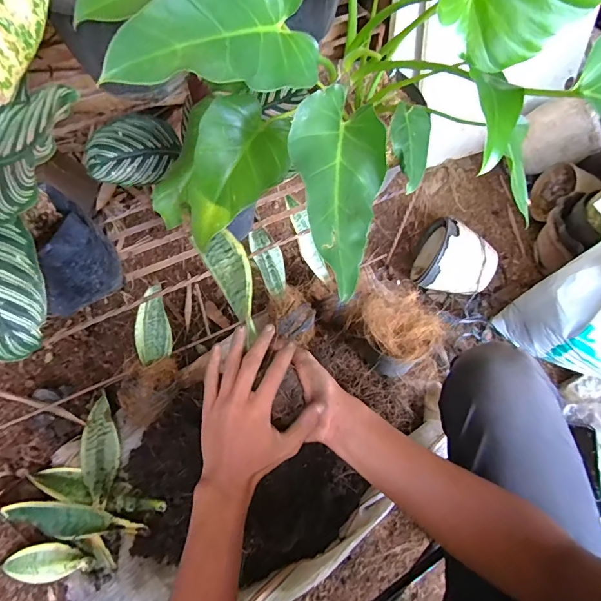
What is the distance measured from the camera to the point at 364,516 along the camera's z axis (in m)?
0.734

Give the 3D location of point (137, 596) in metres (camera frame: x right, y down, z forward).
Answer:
(-0.271, 0.491, 0.680)

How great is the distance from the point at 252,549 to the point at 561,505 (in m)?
0.519

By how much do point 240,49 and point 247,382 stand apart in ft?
0.987

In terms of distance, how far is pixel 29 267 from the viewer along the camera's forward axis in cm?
41.4

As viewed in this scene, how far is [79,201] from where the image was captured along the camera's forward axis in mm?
1085

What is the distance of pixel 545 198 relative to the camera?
1.231 metres

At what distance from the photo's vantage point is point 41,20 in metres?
0.341

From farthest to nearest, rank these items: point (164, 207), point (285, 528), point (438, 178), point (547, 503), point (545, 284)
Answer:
1. point (438, 178)
2. point (545, 284)
3. point (285, 528)
4. point (164, 207)
5. point (547, 503)

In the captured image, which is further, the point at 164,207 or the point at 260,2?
the point at 164,207

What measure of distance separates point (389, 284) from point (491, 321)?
10.40 inches

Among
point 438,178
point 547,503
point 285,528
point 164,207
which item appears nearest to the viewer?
point 547,503

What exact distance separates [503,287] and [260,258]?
627mm

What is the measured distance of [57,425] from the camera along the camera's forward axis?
33.97 inches

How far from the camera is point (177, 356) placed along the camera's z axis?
840mm

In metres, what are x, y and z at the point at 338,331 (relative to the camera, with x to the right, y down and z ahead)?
(0.088, 0.070, 0.935)

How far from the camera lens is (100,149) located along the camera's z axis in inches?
22.41

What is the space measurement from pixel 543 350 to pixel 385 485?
0.626m

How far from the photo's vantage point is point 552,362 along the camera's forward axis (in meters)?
0.881

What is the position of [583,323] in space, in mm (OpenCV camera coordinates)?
(531, 43, 770)

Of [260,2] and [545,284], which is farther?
[545,284]

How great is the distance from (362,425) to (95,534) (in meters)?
0.626

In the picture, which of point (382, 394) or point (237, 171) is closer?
point (237, 171)
